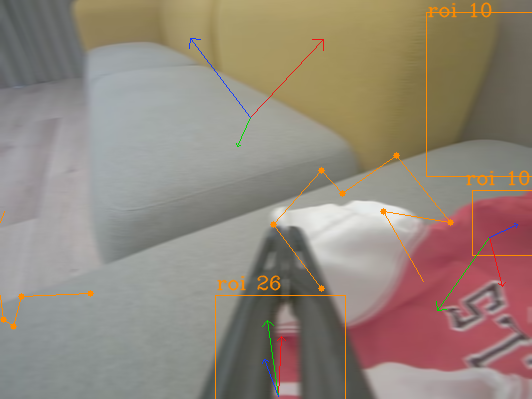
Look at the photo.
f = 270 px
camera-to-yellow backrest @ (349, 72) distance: 62.8 centimeters
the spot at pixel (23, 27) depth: 239.6 centimeters
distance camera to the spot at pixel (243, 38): 105.9 centimeters
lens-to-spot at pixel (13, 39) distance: 239.4 centimeters
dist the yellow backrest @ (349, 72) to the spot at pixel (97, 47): 209.9 centimeters
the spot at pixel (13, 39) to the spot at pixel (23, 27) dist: 14.6 centimeters
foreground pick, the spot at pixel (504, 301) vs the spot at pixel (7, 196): The spot at pixel (504, 301)
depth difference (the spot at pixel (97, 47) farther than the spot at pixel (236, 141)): 137.5 centimeters
